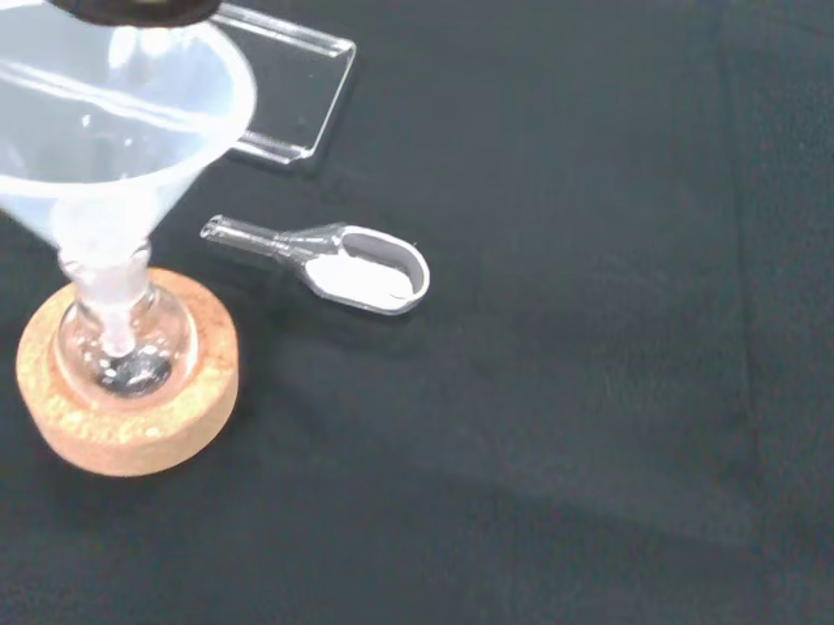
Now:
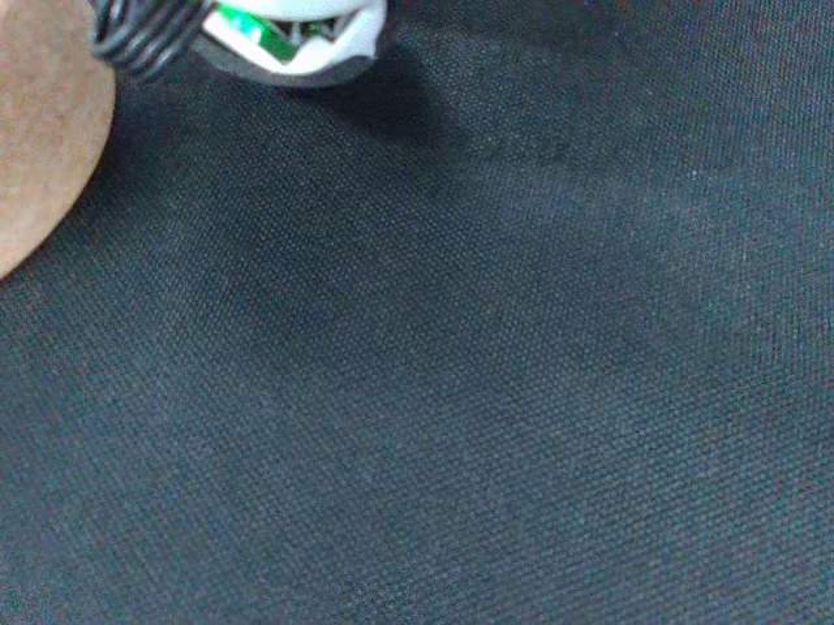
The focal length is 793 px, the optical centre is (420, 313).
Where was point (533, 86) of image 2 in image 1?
[383, 374]
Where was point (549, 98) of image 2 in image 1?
[388, 379]
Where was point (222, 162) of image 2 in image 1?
[276, 401]
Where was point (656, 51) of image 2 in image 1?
[424, 362]
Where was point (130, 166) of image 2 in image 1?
[243, 402]
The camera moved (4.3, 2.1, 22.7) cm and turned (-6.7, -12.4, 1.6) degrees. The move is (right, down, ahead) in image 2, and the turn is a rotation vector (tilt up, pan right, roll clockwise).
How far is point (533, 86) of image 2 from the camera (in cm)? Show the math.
Same point in image 1: (383, 374)
Lens distortion: small
Without the rotation = (383, 374) rotated by (6.7, 12.4, -1.6) degrees = (556, 280)
Disparity in y = 280 - 86 = 194 px
Pixels from centre = 280 - 313 = -33 px
Depth = (focal length × move down - pixels from centre × move ahead) / disparity = (793 × 2.1 - (-33) × 22.7) / 194 = (1665.3 - (-749.1)) / 194 = 2414.4 / 194 = 12.4 cm
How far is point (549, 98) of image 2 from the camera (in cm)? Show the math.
Same point in image 1: (388, 379)
Lens distortion: small
Without the rotation = (388, 379) rotated by (6.7, 12.4, -1.6) degrees = (562, 284)
Disparity in y = 284 - 98 = 186 px
Pixels from centre = 284 - 313 = -29 px
Depth = (focal length × move down - pixels from centre × move ahead) / disparity = (793 × 2.1 - (-29) × 22.7) / 186 = (1665.3 - (-658.3)) / 186 = 2323.6 / 186 = 12.5 cm
